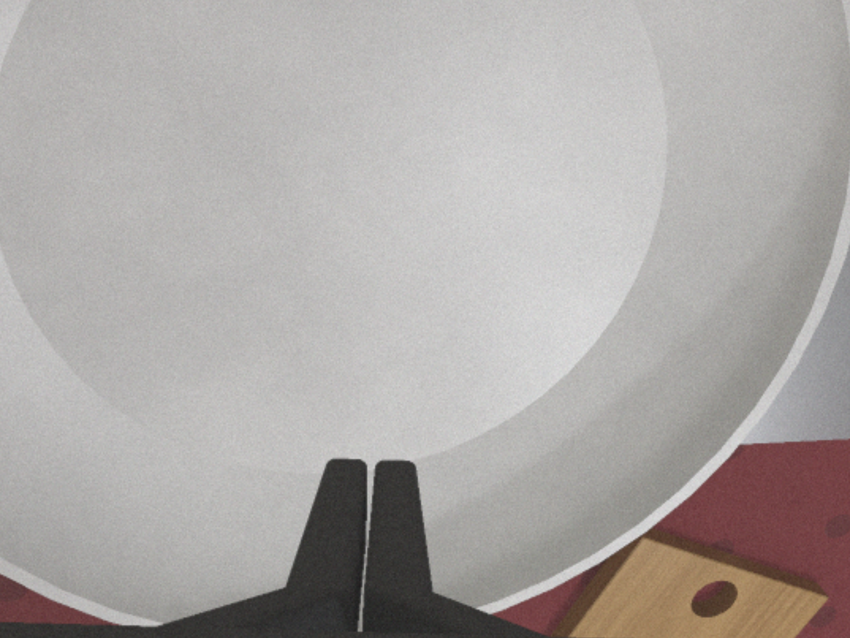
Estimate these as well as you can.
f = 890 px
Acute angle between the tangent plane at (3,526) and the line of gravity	21°
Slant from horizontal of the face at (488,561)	56°
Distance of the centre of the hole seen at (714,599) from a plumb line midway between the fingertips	24.4 cm
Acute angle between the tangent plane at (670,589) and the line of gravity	90°
